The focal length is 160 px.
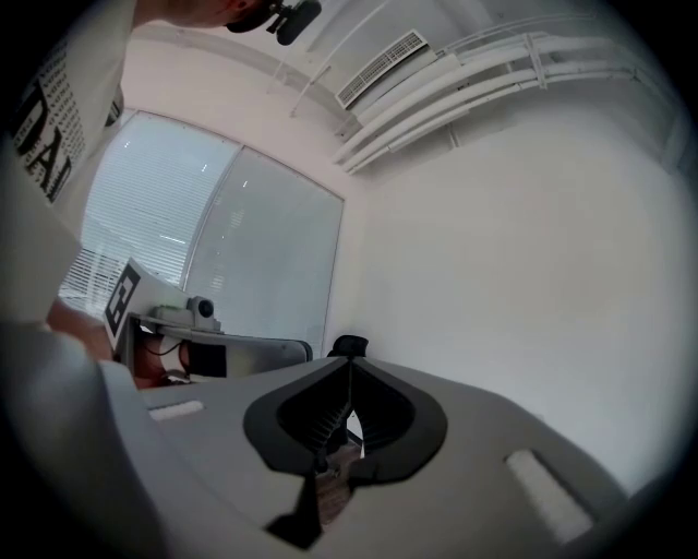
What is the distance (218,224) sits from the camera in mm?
950

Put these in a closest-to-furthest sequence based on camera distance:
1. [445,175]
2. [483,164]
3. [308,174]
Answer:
[483,164]
[445,175]
[308,174]

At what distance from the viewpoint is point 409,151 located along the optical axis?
150.9 centimetres

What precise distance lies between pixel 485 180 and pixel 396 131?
34.67 inches

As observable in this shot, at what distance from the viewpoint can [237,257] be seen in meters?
1.029

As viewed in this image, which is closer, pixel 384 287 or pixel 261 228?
pixel 261 228

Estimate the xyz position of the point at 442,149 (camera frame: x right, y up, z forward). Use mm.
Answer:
(852, 1200, 1187)

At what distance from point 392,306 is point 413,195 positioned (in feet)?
3.315

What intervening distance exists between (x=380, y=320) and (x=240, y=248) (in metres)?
1.237

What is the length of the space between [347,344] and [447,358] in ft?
2.424

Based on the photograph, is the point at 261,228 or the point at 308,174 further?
the point at 308,174

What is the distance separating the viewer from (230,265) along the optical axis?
0.998 meters

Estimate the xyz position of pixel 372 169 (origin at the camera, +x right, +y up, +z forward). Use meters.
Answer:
(0.291, 1.453, 1.976)

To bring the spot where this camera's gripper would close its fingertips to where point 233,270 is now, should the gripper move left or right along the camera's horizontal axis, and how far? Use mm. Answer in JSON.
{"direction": "left", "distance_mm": 809}

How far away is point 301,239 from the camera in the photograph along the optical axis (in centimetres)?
136.0

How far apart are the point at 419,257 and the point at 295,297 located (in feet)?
3.391

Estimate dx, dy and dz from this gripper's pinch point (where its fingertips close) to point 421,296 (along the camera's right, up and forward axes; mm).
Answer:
(517, -81, 1023)

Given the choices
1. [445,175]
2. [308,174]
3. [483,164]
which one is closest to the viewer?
[483,164]

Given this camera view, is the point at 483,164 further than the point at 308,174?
No

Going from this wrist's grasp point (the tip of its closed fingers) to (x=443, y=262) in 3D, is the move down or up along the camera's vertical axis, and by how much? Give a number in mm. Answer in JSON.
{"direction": "up", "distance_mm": 158}

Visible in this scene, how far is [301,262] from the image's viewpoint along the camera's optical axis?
4.414ft

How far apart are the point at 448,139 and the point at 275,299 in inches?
82.33

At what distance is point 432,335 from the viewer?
3.282 feet

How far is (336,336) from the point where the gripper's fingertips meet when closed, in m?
1.489

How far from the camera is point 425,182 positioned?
127.9cm

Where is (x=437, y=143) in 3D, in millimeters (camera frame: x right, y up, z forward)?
(849, 1309, 1232)

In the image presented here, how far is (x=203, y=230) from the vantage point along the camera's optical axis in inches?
34.75
